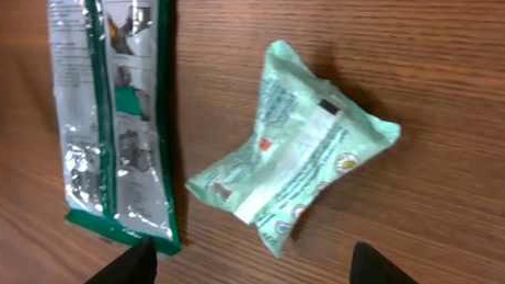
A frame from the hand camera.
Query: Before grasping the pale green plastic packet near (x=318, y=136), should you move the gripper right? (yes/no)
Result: Yes
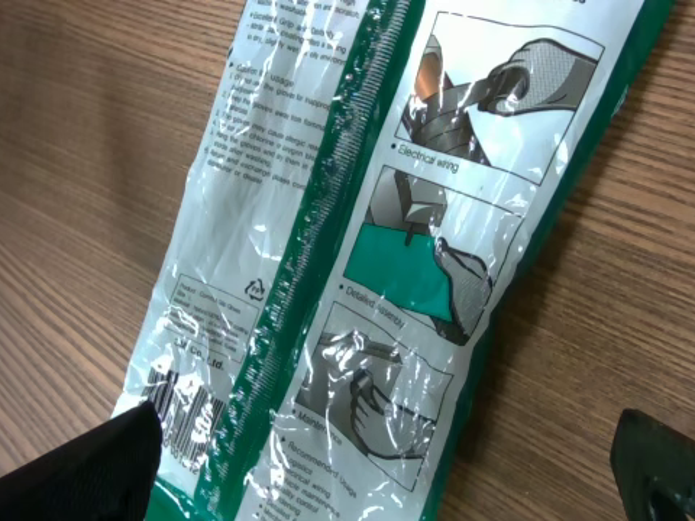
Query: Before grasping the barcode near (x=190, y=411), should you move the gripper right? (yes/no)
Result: No
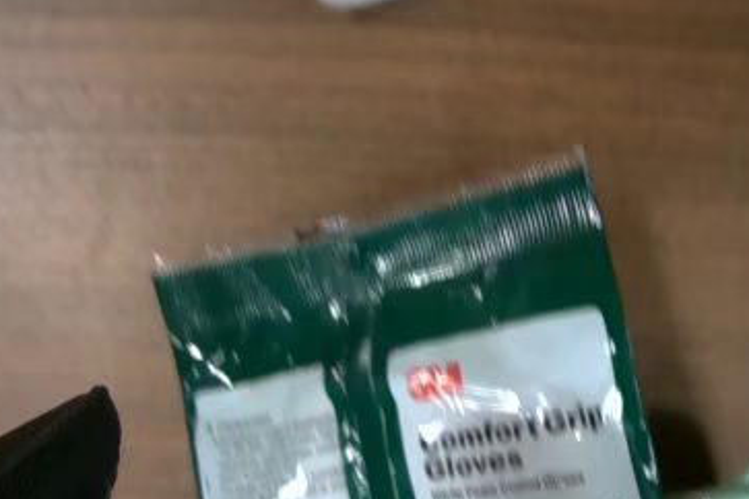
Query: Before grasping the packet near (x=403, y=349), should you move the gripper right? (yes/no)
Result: No
